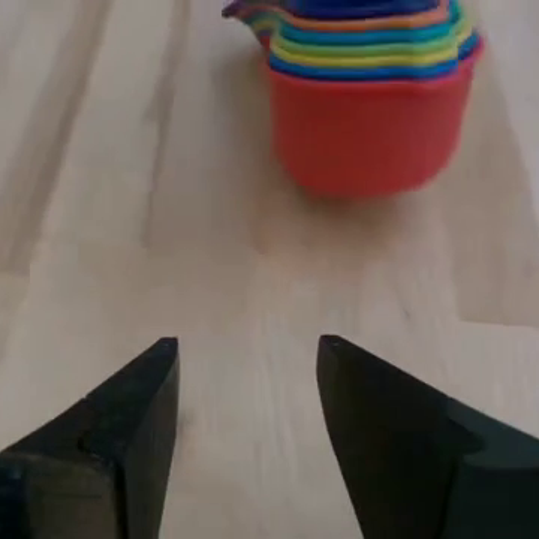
Before approaching the red cup @ (364,128), the arm must first move five centimetres right and four centimetres up.
The axial distance from the jaws to the red cup @ (364,128) is ten centimetres.
